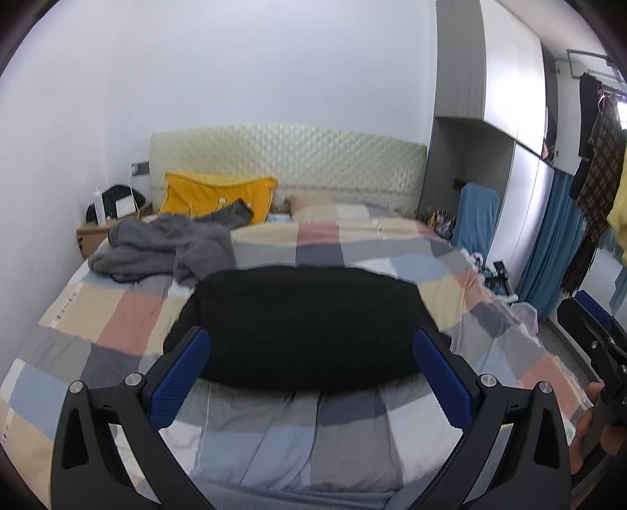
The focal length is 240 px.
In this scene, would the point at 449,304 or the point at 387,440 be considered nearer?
the point at 387,440

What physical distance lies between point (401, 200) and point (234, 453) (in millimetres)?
1563

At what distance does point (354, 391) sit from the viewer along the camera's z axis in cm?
41.6

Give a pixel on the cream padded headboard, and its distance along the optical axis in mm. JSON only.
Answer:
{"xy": [289, 161], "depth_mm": 1294}

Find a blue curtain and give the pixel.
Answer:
(548,251)

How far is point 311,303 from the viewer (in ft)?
1.453

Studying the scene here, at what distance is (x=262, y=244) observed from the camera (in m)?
0.948

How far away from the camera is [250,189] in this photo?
119.9 cm

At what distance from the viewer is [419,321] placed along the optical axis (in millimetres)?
452

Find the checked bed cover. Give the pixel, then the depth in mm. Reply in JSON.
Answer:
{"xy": [129, 318], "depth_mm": 524}

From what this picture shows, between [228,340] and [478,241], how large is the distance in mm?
1470

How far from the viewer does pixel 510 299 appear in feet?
3.280

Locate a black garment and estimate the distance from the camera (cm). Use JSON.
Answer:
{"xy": [306, 321], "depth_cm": 41.1}

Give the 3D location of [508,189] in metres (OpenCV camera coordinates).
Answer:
(1.238, -0.431, 1.089)

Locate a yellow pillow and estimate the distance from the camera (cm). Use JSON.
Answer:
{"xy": [216, 195], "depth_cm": 118.0}

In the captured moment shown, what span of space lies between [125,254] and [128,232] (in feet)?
0.410

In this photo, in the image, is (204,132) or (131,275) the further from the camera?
(204,132)

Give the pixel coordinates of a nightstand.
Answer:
[98, 232]

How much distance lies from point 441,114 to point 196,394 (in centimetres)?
177.4

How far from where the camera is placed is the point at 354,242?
3.340 ft

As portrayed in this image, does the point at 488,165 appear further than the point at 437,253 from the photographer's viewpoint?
Yes

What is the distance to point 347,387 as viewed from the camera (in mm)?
388

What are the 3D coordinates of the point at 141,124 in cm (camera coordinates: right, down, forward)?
(-109.3, -86.5, 109.3)
